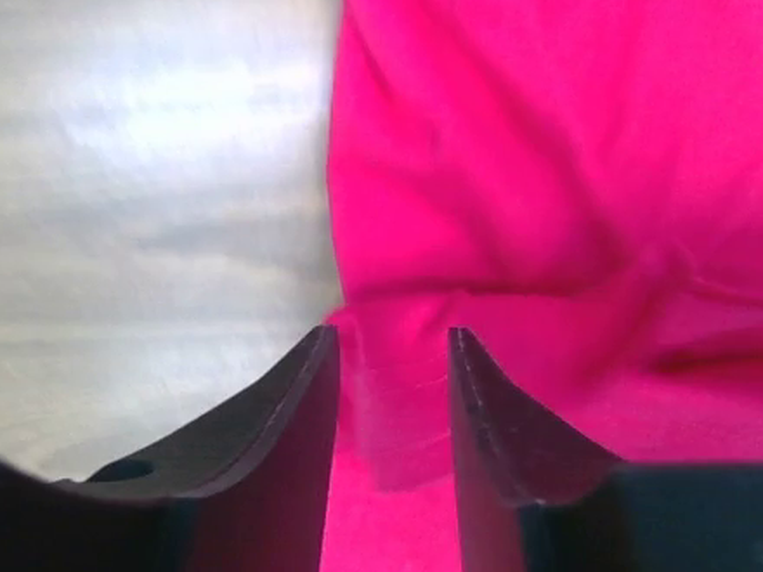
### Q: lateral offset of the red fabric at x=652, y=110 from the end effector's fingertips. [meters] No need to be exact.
Right 0.08 m

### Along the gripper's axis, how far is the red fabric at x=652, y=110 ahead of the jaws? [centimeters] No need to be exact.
9 cm

